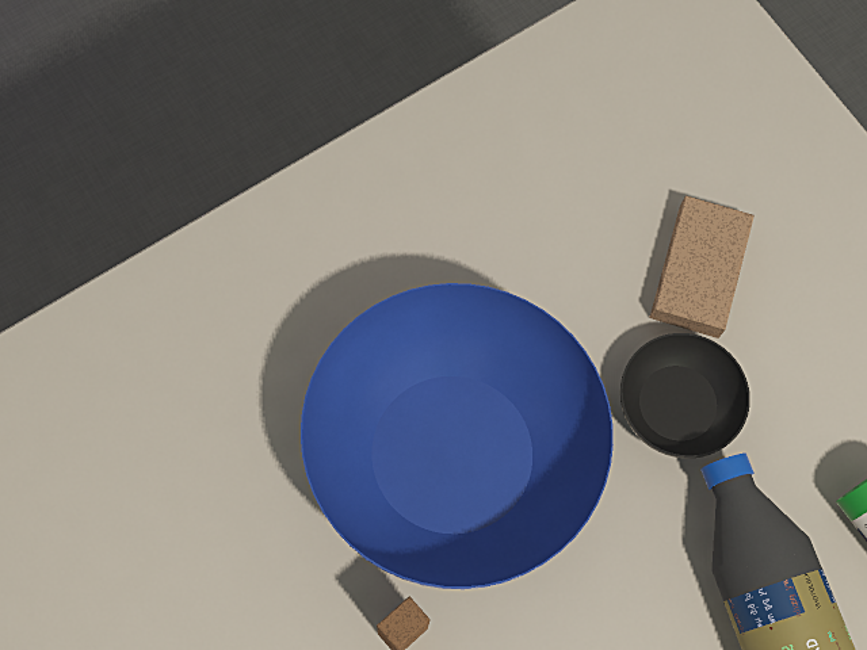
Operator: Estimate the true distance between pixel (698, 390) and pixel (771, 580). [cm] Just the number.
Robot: 14.5
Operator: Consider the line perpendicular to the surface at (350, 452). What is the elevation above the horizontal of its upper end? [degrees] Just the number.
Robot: 48
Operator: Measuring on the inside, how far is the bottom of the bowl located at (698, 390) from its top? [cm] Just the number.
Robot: 2.2
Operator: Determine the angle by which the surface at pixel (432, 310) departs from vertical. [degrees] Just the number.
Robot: 26
